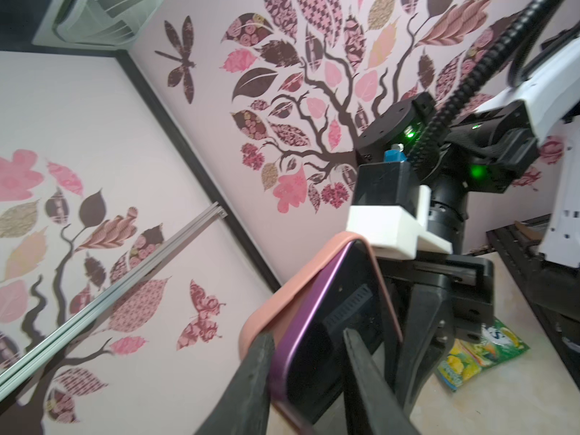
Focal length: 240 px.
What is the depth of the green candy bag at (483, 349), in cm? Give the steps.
Physical span ≈ 14.5 cm
Edge pixels: (439, 374), (513, 333)
Span in pixels = sqrt((513 - 439)^2 + (374 - 333)^2) = 85 px
Distance from the camera = focal length * physical span / span in pixels = 240 * 14.5 / 85 = 40.9 cm
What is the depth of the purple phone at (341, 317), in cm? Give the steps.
Physical span ≈ 7.0 cm
Edge pixels: (274, 402), (379, 271)
Span in pixels = sqrt((379 - 274)^2 + (402 - 271)^2) = 168 px
Distance from the camera = focal length * physical span / span in pixels = 240 * 7.0 / 168 = 10.0 cm
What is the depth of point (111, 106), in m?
0.688
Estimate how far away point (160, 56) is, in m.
0.739
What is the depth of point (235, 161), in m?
0.810
